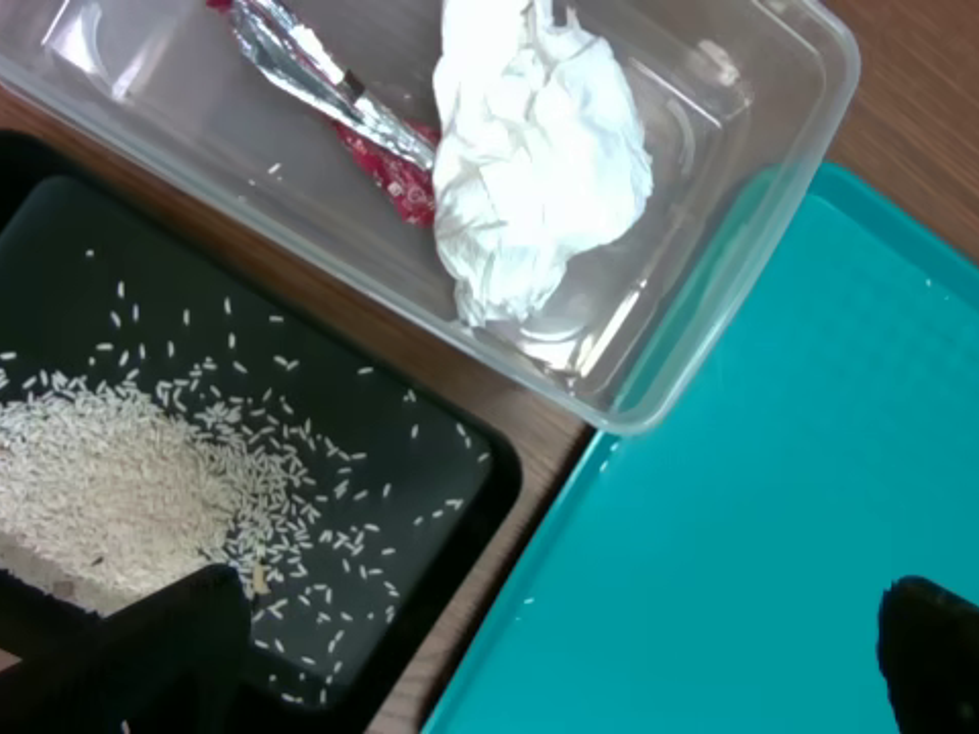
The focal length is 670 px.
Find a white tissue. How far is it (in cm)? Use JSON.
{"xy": [545, 162], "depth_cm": 29.4}
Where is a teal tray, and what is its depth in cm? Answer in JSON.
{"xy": [894, 441], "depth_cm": 39.0}
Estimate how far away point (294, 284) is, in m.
0.322
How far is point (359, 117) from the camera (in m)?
0.284
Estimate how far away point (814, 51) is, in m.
0.263
